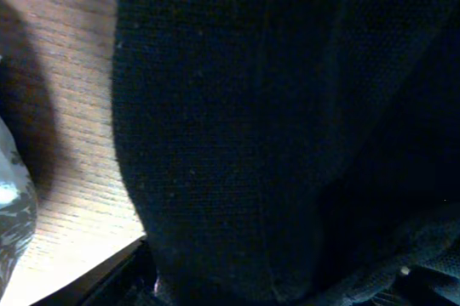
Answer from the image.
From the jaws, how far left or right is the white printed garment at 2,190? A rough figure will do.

Left 58 millimeters.

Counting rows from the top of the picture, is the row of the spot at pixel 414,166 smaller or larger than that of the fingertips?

Smaller.

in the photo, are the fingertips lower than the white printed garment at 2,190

Yes.

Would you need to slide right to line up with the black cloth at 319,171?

Yes.

